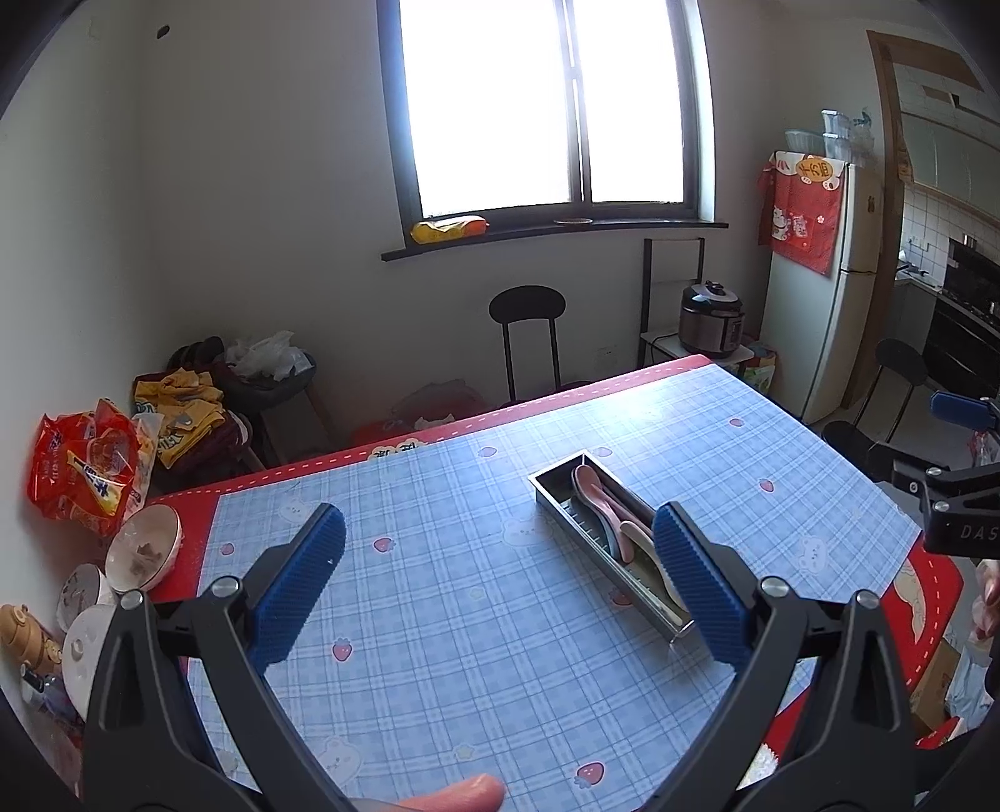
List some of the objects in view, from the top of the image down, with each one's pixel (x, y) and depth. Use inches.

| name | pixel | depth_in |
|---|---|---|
| yellow plastic bag | [423, 232] | 45.7 |
| black chair | [519, 303] | 47.8 |
| electric pressure cooker | [712, 316] | 51.1 |
| black chair | [657, 323] | 65.6 |
| yellow garment | [189, 403] | 29.2 |
| pink spoon | [589, 488] | 19.6 |
| metal cutlery tray | [640, 580] | 15.5 |

